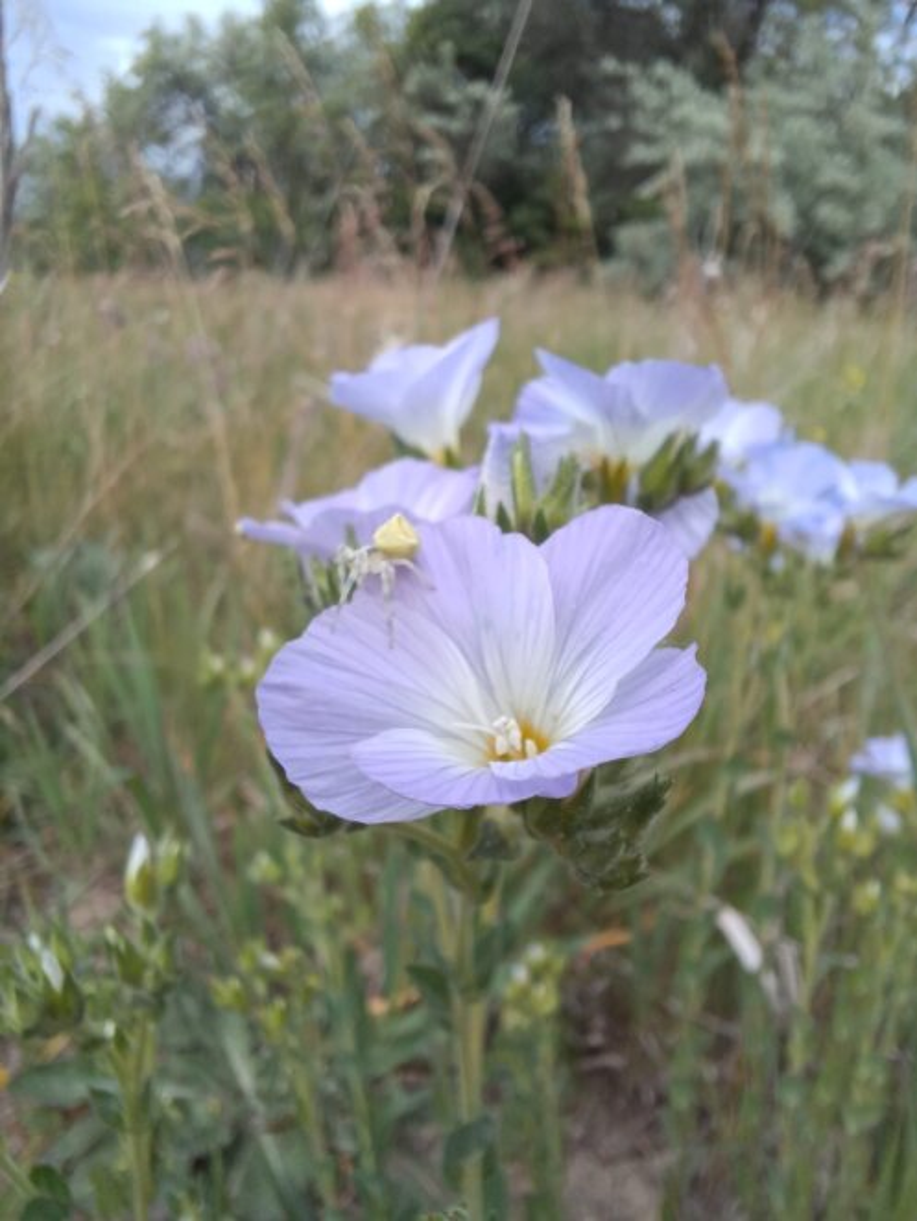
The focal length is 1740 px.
the green leaf near (59, 1083) distance from viewpoint: 226 mm
the white crab spider camera distance: 173 mm
distance camera to the blurred flower in background near (421, 388): 230 mm
the surface at (559, 412) distance to camera: 223 mm
distance from camera to the surface at (373, 666): 172 mm
